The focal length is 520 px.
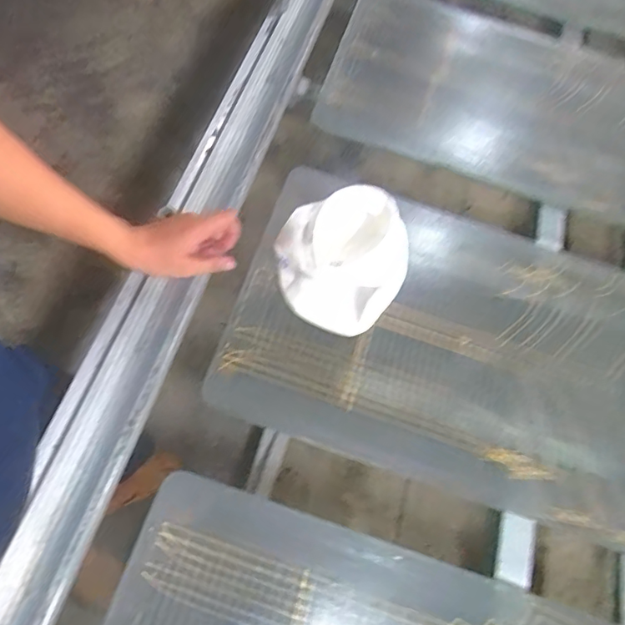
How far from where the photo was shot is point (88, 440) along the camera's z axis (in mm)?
548

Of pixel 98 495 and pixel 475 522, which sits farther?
pixel 475 522

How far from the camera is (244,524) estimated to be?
544 millimetres

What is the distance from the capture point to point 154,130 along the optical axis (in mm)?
1782

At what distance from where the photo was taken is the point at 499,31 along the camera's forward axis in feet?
3.28

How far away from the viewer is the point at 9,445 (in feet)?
1.17

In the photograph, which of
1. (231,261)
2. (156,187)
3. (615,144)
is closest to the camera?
(231,261)

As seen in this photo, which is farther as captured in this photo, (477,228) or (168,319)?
(477,228)

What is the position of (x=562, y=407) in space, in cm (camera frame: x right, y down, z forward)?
(30.8, 12.1, 66.2)

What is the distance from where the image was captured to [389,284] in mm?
569

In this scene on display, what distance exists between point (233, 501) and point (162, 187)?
57.55 inches

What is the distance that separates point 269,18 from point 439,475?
30.64 inches

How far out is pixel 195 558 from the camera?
1.696 feet

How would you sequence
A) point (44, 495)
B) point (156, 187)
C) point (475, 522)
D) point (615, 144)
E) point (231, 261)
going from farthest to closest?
1. point (156, 187)
2. point (475, 522)
3. point (615, 144)
4. point (231, 261)
5. point (44, 495)

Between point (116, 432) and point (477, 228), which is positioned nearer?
point (116, 432)

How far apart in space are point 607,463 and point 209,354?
992 millimetres

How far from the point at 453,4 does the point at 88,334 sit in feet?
3.10

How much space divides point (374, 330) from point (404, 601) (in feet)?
1.02

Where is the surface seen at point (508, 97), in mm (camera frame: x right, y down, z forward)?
(333, -367, 943)

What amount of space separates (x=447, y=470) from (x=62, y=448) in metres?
0.44

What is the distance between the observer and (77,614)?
1063 mm

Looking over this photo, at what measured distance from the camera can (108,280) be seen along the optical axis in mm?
529

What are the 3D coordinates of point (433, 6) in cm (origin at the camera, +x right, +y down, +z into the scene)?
(22.3, -57.4, 103.2)
